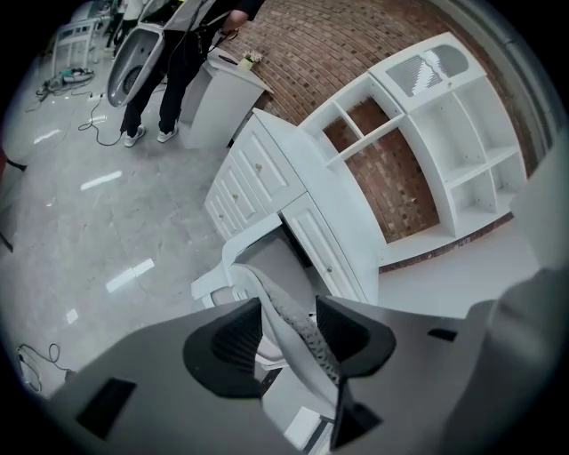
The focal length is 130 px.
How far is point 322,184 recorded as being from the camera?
20.88 inches

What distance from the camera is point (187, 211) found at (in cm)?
78.4

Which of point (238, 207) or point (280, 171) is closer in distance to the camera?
point (280, 171)

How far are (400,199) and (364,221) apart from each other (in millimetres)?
327

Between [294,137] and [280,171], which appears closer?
[280,171]

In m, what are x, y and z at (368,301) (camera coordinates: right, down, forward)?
(0.343, 0.301, 0.472)

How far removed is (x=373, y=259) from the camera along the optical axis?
70.3 centimetres

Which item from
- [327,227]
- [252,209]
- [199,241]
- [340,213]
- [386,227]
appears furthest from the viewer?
[386,227]

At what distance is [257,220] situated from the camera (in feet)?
2.094

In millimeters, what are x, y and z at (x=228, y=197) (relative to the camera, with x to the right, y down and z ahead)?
(-319, -176, 692)

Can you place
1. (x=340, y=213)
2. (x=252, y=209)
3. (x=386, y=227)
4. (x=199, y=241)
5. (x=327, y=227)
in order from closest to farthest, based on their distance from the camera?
(x=327, y=227) → (x=340, y=213) → (x=252, y=209) → (x=199, y=241) → (x=386, y=227)

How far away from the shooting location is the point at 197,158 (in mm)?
960

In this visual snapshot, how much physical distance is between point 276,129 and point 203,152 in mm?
973

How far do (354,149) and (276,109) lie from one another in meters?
0.793

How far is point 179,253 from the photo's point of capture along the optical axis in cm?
66.7

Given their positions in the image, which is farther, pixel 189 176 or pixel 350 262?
pixel 189 176

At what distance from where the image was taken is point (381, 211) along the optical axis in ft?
2.868

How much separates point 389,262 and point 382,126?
0.750 meters

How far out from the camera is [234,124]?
1005mm

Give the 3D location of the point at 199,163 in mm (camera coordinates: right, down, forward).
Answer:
(-739, -570, 963)

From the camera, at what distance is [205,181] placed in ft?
3.124

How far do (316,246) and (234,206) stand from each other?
47.4 cm

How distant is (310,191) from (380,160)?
720 mm
